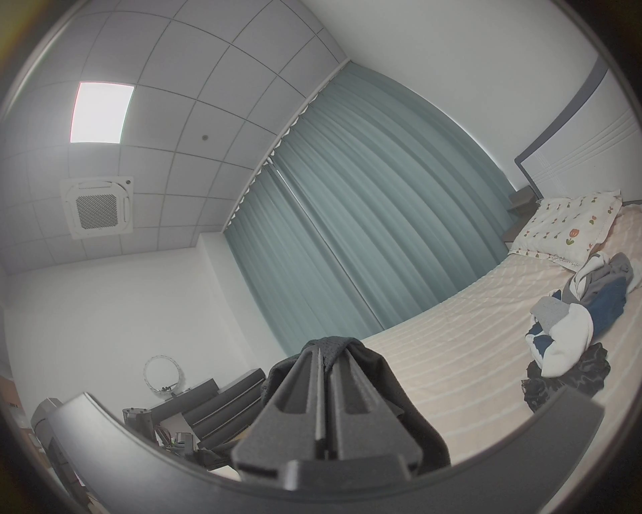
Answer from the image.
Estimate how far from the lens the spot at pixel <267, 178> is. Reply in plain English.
Seen from the camera, the spot at pixel <267, 178> lies at a depth of 223.7 centimeters.

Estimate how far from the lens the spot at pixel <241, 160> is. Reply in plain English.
Seen from the camera, the spot at pixel <241, 160> lies at a depth of 200.4 centimeters.

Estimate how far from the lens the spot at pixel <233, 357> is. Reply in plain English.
Seen from the camera, the spot at pixel <233, 357> lies at a depth of 221.0 centimeters.

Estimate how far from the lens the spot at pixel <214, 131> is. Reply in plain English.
Seen from the camera, the spot at pixel <214, 131> lies at a depth of 145.1 centimeters.

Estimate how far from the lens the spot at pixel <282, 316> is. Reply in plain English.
Seen from the camera, the spot at pixel <282, 316> lies at a depth of 238.1 centimeters.

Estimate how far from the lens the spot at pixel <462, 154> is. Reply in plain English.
Seen from the camera, the spot at pixel <462, 154> lies at a depth of 105.4 centimeters.

